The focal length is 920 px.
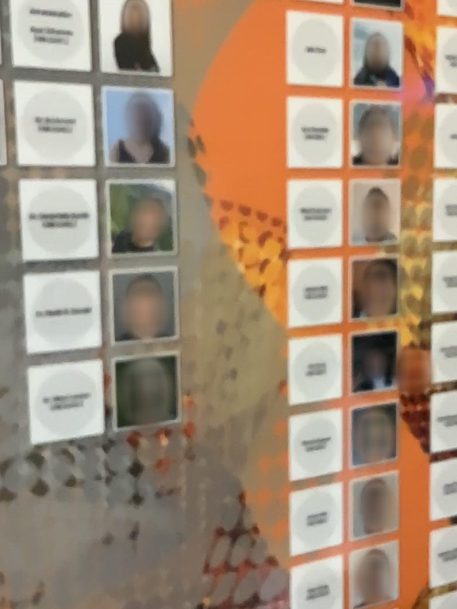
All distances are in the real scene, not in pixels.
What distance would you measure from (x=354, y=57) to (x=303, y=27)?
2.9 inches

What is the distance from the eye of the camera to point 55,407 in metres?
0.90

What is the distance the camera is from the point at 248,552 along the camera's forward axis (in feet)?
3.37

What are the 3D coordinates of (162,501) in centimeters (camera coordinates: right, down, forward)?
(-7, 21, 97)

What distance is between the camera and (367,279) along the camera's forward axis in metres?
1.07

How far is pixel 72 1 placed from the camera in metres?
0.87

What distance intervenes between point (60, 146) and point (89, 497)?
345 millimetres

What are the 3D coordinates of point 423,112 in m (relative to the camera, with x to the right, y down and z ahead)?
(0.23, -0.23, 1.09)

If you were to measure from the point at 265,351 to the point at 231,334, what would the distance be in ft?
0.16

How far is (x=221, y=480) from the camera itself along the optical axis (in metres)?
1.00

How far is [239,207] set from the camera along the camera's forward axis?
0.98m

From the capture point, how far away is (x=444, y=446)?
1165mm

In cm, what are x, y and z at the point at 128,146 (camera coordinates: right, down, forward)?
(-10, -15, 91)

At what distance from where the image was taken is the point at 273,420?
102 cm

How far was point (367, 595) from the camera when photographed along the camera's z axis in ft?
3.69
